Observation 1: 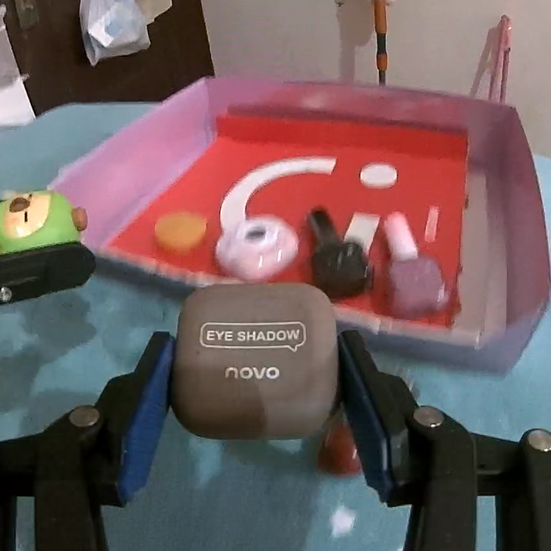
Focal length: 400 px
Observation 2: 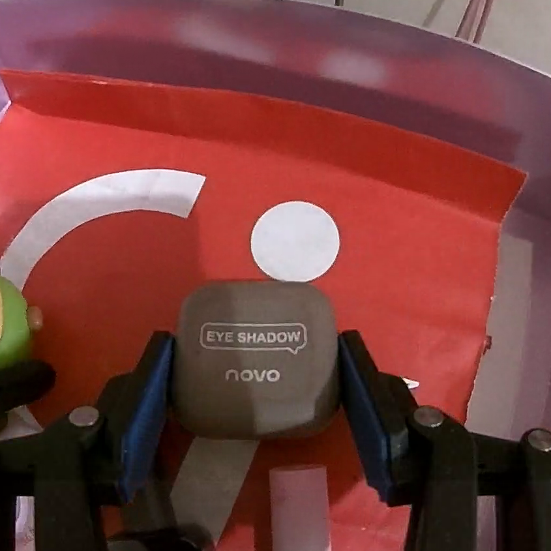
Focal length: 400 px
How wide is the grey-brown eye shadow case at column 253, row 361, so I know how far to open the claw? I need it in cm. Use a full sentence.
For the grey-brown eye shadow case at column 253, row 361, the width is 4.6 cm.
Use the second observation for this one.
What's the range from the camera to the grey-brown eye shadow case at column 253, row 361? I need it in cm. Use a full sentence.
From where the picture was taken, the grey-brown eye shadow case at column 253, row 361 is about 10.7 cm away.
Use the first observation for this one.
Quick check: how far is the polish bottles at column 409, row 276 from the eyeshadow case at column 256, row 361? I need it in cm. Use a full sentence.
From the polish bottles at column 409, row 276 to the eyeshadow case at column 256, row 361 it is 14.3 cm.
